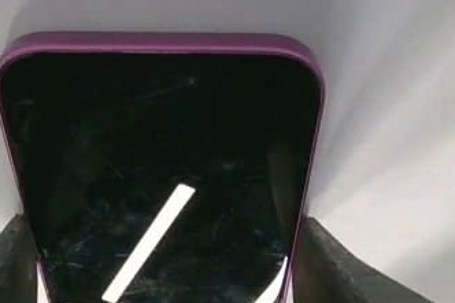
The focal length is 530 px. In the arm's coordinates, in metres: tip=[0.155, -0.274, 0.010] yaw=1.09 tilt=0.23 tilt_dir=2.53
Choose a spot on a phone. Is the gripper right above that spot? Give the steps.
Phone: pixel (152, 180)
Where the gripper would land: (173, 225)
Error right in the image ≈ -0.004 m
Error up in the image ≈ 0.024 m
Image right, in the arm's axes = (cos(yaw), sin(yaw)) = (cos(1.09), sin(1.09)) = (0.462, 0.887)
Image up, in the arm's axes = (-sin(yaw), cos(yaw)) = (-0.887, 0.462)
Move = error right × image right + error up × image up = -0.004 × (0.462, 0.887) + 0.024 × (-0.887, 0.462) = (-0.023, 0.008) m
New position = tip + move = (0.155, -0.274) + (-0.023, 0.008) = (0.132, -0.266) m
Distance to move = √((-0.023)² + 0.008²) = 0.024 m
Lined up (within 0.02 m)? 0.024 ≥ 0.02, so no
